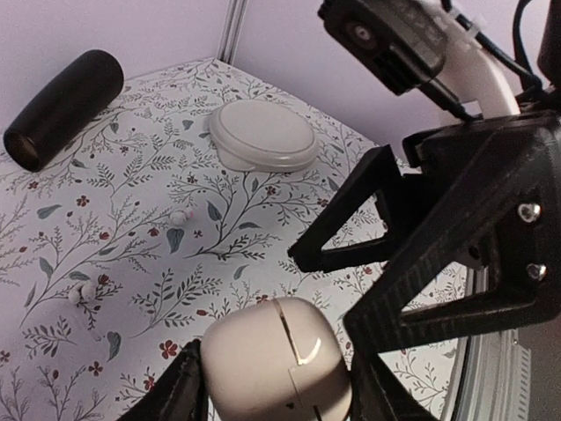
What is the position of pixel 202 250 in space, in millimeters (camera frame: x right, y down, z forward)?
(-83, 43, 310)

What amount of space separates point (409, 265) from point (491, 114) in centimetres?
8.0

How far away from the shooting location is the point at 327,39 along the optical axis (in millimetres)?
575

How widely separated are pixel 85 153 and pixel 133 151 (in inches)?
2.75

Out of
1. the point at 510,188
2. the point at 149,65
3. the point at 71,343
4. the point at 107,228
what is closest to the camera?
the point at 510,188

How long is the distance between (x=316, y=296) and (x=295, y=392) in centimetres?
24.3

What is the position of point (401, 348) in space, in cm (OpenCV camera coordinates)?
(3.6, 4.1, 7.8)

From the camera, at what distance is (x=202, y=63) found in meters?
0.637

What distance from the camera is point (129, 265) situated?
27.0 centimetres

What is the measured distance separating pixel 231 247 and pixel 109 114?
310mm

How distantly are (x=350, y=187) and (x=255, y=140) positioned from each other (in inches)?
11.70

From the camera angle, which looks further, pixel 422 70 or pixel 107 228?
pixel 107 228

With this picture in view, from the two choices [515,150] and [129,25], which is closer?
[515,150]

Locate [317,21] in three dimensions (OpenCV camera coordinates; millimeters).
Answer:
(81, -410, 562)

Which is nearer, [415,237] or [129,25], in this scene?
[415,237]

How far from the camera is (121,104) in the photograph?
0.445 meters

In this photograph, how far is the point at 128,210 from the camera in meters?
0.313

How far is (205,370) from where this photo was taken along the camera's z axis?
0.079 meters

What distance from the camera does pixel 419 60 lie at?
0.093 meters

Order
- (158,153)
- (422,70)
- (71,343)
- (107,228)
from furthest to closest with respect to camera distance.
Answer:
(158,153)
(107,228)
(71,343)
(422,70)

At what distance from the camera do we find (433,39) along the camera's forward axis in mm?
91

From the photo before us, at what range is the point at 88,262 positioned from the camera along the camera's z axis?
256 mm

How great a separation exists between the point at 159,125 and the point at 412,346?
0.457 metres
